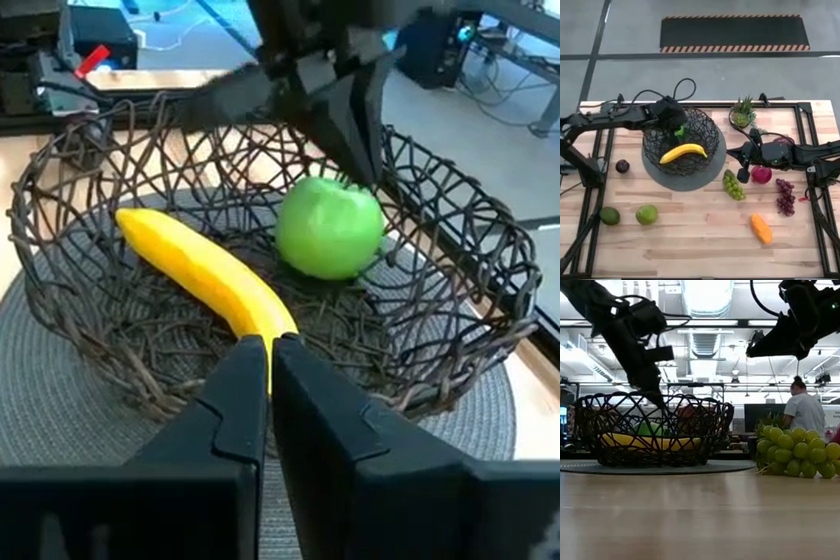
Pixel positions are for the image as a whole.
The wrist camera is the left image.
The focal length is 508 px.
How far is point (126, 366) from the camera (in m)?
0.21
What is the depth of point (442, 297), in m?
0.36
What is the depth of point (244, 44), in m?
3.54
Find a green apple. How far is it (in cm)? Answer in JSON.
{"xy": [327, 229], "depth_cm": 35.6}
